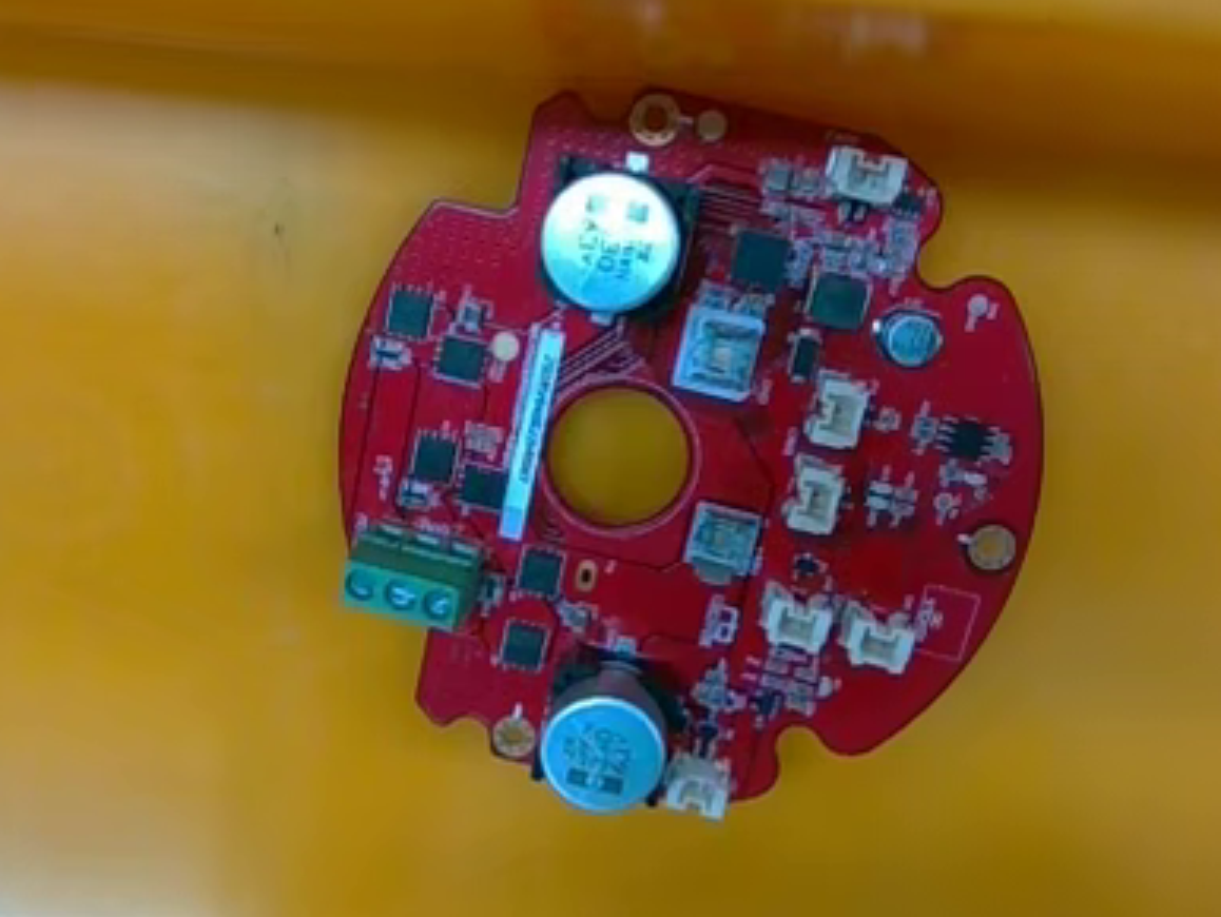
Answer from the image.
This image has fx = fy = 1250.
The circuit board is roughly 9.1 cm across.
